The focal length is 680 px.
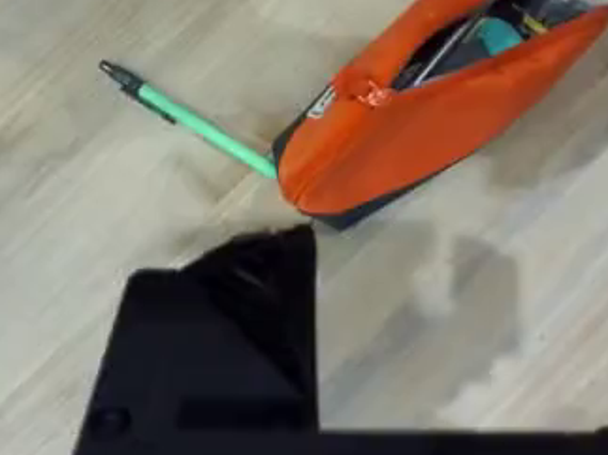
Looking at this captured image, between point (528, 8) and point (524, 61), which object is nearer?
point (524, 61)

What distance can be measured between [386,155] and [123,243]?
0.189 m

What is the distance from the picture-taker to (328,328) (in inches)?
18.18

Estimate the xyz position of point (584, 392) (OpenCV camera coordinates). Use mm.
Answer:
(188, 110, 462)

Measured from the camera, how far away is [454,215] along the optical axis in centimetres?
46.9

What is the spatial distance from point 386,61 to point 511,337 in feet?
0.688

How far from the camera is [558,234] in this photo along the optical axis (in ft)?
1.540

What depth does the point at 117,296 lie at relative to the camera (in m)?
0.462

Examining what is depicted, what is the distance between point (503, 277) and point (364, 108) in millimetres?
172

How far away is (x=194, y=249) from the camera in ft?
1.526

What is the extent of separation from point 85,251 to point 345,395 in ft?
0.650

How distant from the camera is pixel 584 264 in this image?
1.536 ft

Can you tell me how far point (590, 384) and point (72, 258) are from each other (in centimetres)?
35.7

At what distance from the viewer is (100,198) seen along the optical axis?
1.530 feet

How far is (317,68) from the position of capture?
1.557 ft

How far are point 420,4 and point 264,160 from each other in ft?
0.475

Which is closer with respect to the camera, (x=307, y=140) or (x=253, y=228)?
(x=307, y=140)

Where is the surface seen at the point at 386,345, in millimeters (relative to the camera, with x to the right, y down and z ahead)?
(56, 78, 462)

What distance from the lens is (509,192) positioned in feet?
1.545

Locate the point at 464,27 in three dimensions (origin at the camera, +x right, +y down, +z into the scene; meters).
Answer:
(0.097, -0.121, 0.407)
